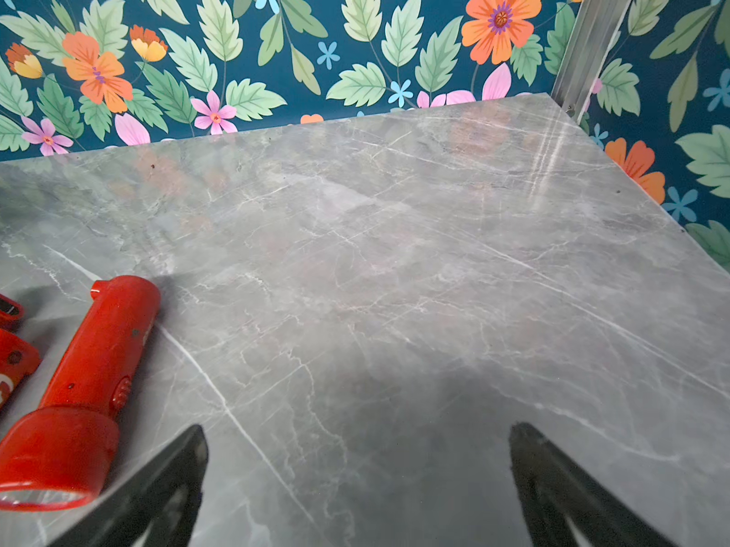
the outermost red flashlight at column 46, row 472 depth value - 138 mm
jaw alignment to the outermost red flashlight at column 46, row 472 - Left by 138 mm, down by 51 mm
